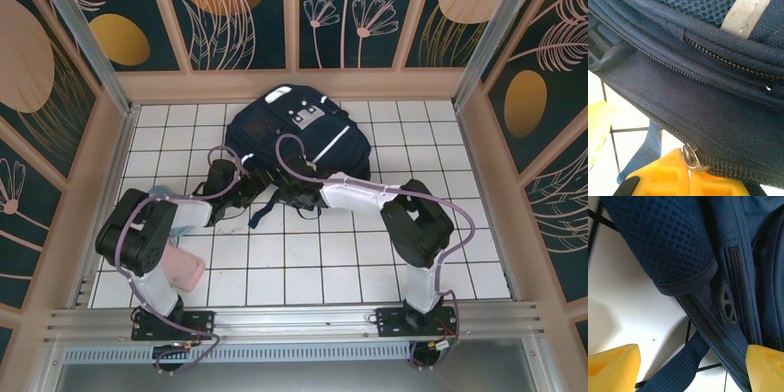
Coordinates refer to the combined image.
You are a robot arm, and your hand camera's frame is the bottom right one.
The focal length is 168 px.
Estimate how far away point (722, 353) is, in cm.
11.6
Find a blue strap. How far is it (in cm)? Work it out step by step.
Pixel: (678, 366)
Edge pixels: (668, 362), (690, 383)
Size in the image = √((690 − 668)² + (383 − 362)²) = 30 px
True size ≈ 2.3 cm
Distance = focal length × true size ÷ size in the image = 168 × 2.3 ÷ 30 = 12.9 cm
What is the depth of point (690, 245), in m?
0.072
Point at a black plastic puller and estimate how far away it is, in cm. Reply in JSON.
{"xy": [726, 303], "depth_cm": 10.1}
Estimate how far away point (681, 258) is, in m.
0.072
